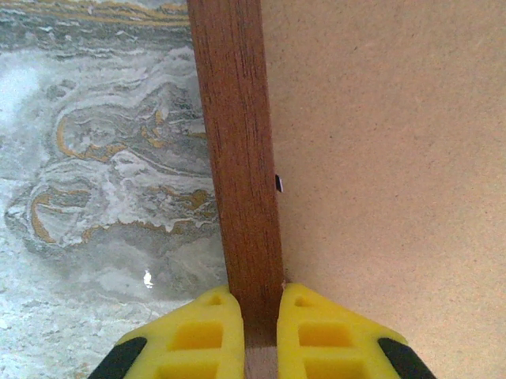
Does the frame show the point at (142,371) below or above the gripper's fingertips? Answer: Below
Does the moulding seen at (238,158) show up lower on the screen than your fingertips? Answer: No
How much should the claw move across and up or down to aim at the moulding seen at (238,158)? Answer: Left: 0.6 cm and up: 4.6 cm
